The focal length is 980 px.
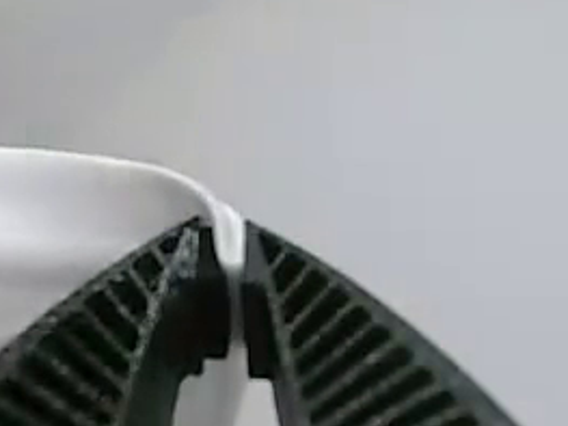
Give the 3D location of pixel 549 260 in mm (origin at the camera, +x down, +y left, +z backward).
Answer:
(36, -204, -763)

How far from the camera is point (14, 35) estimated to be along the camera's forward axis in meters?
1.506

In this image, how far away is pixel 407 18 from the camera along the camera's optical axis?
3.451ft

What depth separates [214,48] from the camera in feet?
3.985

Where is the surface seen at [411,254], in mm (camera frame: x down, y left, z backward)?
(35, -108, -841)

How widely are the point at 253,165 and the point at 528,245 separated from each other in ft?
1.126

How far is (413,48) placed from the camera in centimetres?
101.5

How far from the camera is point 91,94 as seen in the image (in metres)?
1.301

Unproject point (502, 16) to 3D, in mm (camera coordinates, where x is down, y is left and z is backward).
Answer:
(-197, -218, -975)

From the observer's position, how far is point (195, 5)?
51.35 inches

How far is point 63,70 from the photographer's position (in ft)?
4.492

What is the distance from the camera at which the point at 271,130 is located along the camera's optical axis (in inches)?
41.52

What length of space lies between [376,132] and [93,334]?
85.7cm

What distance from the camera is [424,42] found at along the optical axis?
101.0cm
